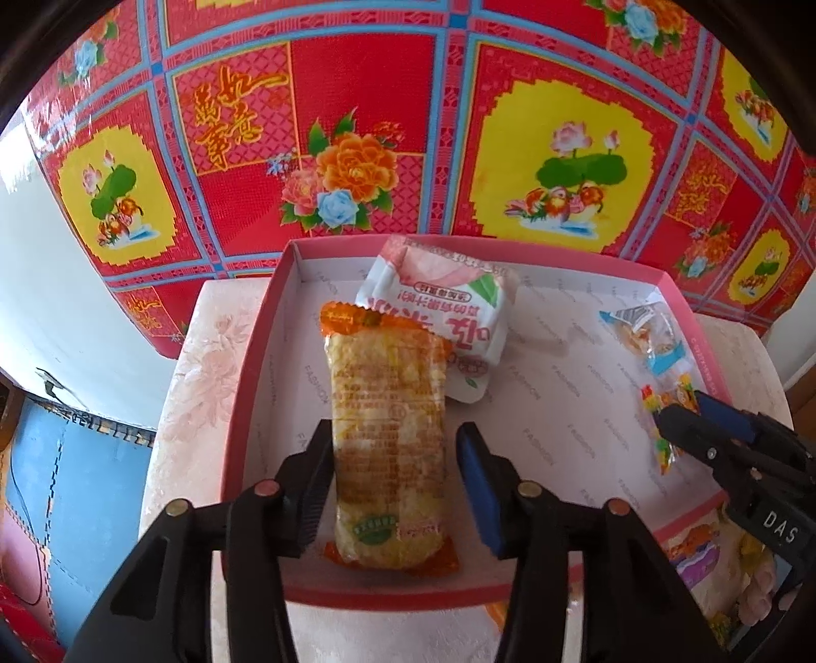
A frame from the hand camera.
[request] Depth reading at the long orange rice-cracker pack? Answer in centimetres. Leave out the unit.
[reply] 10.0
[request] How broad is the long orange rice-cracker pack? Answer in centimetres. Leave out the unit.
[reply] 3.9
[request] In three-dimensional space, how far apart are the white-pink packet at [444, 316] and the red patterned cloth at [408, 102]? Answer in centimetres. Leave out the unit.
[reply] 10.3
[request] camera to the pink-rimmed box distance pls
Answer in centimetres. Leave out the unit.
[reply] 12.7
